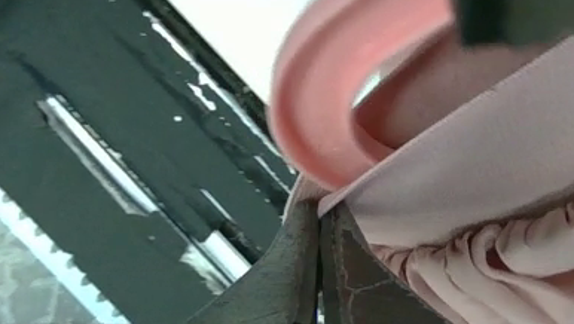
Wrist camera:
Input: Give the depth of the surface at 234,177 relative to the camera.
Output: ~11.5 inches.
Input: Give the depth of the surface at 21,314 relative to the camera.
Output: ~13.0 inches.
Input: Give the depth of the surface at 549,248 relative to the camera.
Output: ~8.0 inches.
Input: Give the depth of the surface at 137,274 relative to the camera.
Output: ~12.3 inches.
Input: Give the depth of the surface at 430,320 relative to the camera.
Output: ~3.2 inches.
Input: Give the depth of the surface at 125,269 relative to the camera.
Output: ~12.3 inches.
